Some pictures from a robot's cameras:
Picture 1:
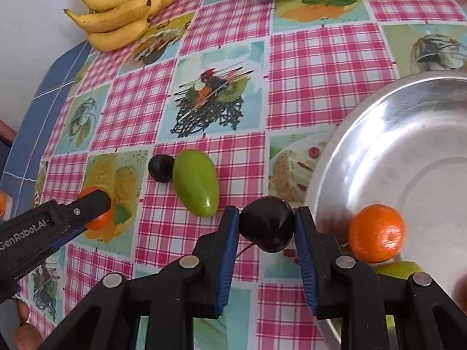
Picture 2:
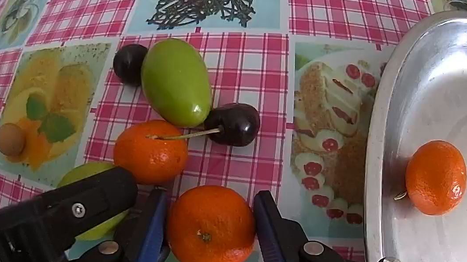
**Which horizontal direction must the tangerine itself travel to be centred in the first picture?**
left

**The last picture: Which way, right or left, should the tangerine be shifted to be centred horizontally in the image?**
right

